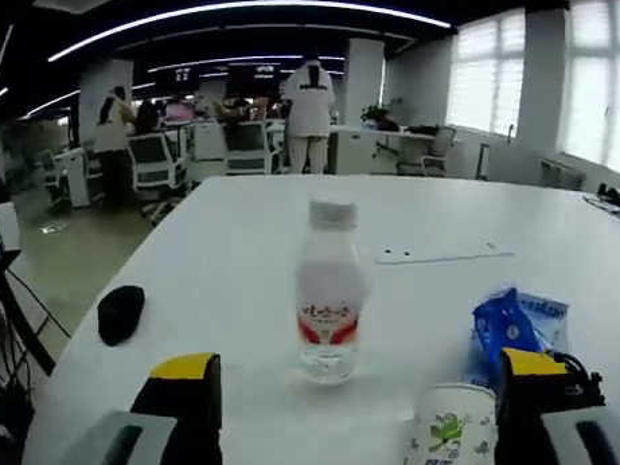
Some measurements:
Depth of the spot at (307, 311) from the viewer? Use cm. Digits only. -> 20.0
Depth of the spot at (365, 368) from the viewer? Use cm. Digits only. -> 25.8
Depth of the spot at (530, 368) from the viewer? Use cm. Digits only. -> 6.5
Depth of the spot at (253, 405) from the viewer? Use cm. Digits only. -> 22.1
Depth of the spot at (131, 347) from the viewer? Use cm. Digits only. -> 27.0
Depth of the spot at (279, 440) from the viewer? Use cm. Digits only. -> 18.8
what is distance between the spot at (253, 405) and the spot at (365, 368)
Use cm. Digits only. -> 11.6
